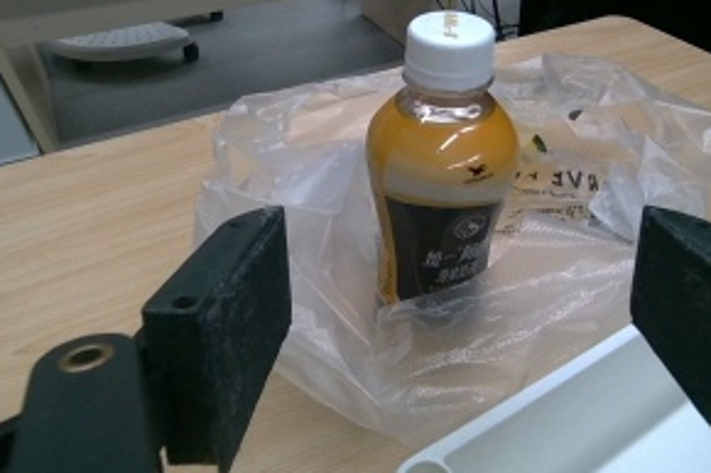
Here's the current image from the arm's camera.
Suppose the image is mirrored so that its top and bottom trade places. Is the white tray at x=596, y=437 then on the right or left side? Answer: Right.
Sweeping your eyes across from the left edge, would the white tray at x=596, y=437 be seen before or after the midpoint? Answer: After.
